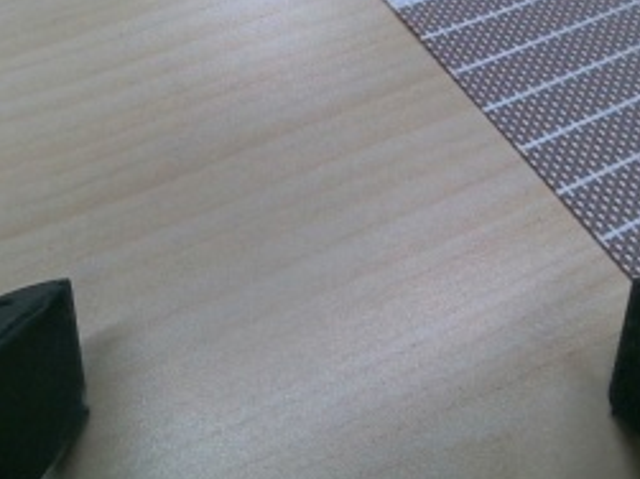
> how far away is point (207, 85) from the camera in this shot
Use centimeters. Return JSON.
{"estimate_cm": 13.0}
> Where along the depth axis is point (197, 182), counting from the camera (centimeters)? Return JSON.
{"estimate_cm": 11.6}
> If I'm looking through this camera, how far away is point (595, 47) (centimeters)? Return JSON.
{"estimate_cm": 14.2}
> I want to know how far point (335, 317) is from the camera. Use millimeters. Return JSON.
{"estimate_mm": 103}
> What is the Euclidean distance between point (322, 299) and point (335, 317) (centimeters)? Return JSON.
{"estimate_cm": 0.4}
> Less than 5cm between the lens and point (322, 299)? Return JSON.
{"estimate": false}
